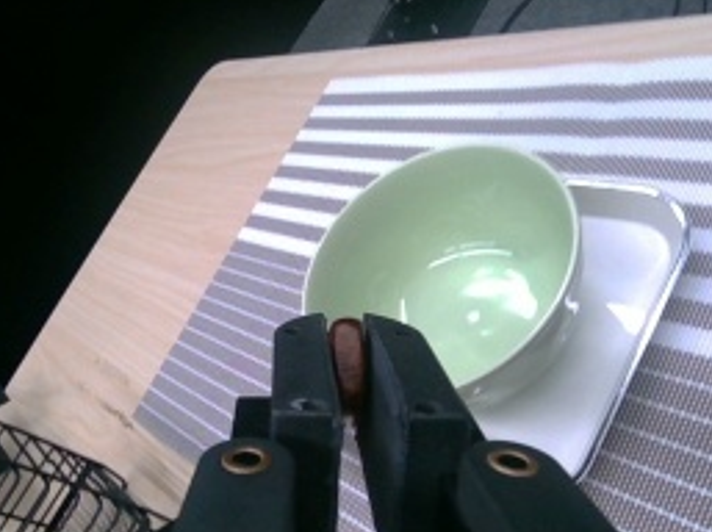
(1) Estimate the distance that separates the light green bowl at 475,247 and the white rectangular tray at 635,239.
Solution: They're about 7.0 cm apart.
